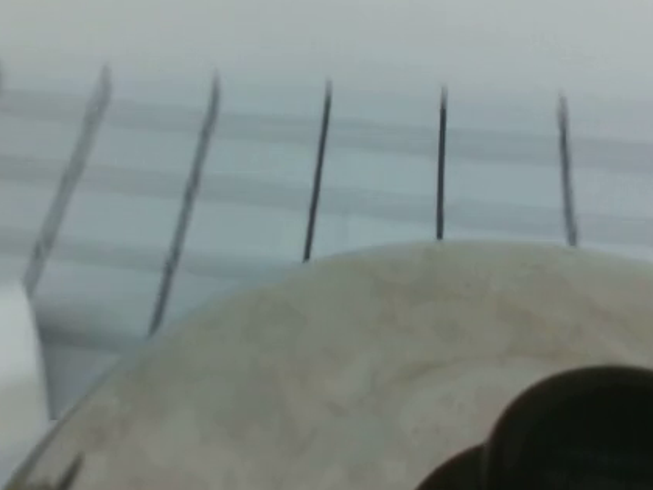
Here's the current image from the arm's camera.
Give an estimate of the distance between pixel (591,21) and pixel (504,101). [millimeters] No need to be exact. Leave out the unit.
50
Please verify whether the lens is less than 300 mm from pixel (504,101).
Nope.
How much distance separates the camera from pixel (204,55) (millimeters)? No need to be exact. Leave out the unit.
431
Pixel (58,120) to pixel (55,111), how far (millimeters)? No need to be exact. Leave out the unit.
8
